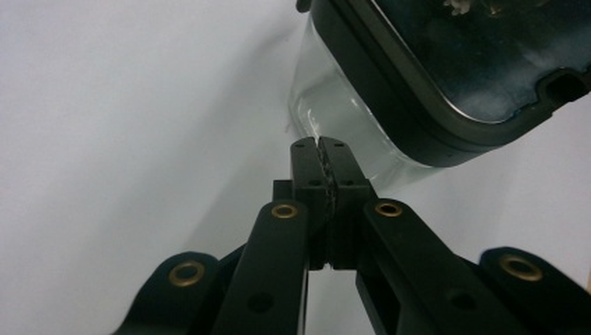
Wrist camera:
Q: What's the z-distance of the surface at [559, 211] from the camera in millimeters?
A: 168 mm
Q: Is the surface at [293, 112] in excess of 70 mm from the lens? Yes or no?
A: yes
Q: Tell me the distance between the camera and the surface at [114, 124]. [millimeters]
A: 146 mm
